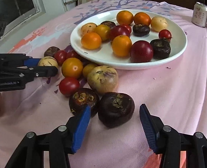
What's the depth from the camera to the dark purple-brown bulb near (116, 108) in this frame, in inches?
~5.0 in
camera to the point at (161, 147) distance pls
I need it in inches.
~2.4 in
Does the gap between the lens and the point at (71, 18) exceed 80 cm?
nope
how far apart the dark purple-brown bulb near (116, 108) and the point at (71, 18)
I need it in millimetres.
~440 mm
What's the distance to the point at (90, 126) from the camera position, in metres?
~0.136 m
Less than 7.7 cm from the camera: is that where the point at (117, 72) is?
nope
